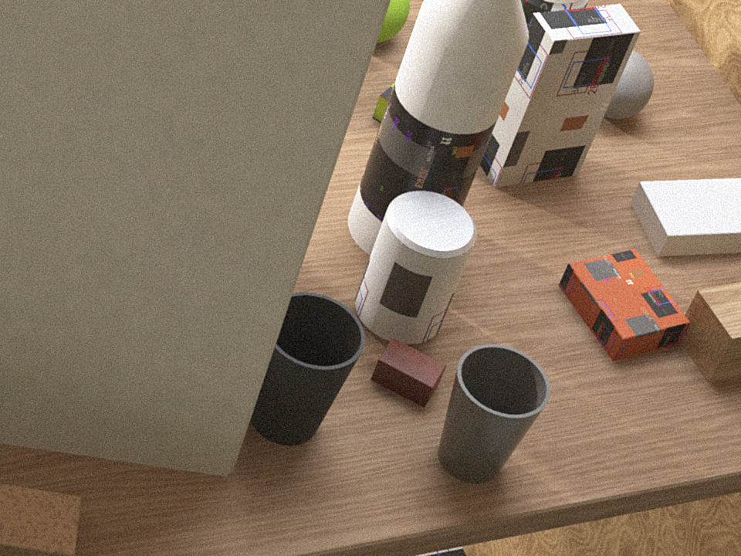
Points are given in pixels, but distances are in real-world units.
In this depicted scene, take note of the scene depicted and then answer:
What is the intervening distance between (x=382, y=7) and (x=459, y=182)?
475 millimetres

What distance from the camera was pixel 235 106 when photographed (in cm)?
142.5

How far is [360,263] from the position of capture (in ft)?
6.175

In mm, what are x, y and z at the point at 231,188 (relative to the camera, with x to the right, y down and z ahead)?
(-91, -58, 1476)

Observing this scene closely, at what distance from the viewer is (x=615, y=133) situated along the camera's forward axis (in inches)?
82.32

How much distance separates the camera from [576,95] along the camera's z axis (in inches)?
76.55

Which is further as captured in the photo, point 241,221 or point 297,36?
point 241,221

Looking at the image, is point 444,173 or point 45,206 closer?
point 45,206

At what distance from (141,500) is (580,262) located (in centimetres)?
46.8

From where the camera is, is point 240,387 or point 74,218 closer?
point 74,218

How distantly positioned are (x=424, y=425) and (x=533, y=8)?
18.41 inches

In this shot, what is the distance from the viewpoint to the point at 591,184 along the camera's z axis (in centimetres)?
203.1

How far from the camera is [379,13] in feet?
4.510

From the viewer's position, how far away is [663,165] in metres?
2.076

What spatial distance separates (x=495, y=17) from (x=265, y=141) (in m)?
0.341

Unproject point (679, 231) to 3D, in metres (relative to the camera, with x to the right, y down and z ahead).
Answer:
(0.271, -0.041, 1.974)

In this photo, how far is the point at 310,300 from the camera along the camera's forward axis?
1.697m
